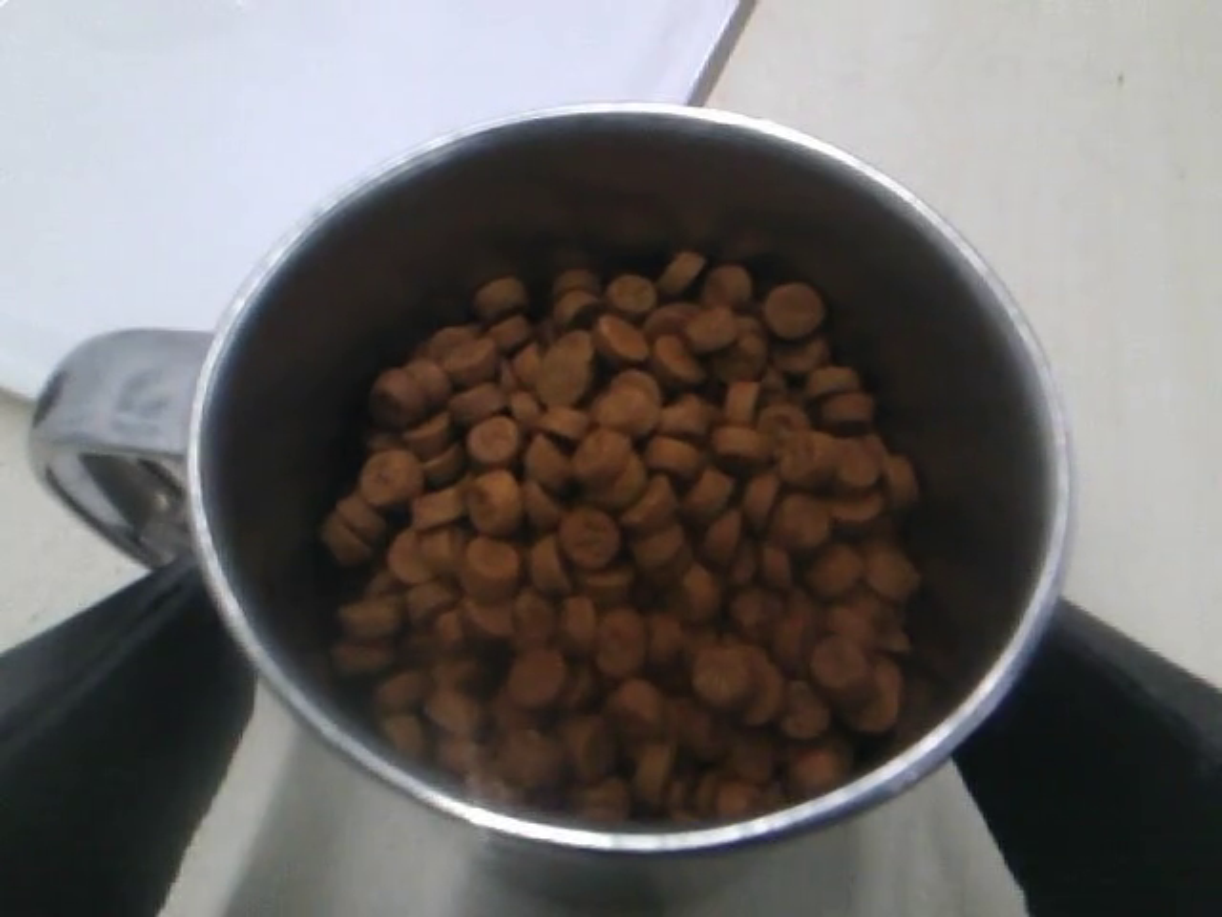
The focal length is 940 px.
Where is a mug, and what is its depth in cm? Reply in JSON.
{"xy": [205, 447], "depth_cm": 9.4}
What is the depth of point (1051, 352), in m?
0.186
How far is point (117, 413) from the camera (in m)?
0.102
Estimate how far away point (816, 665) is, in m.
0.111
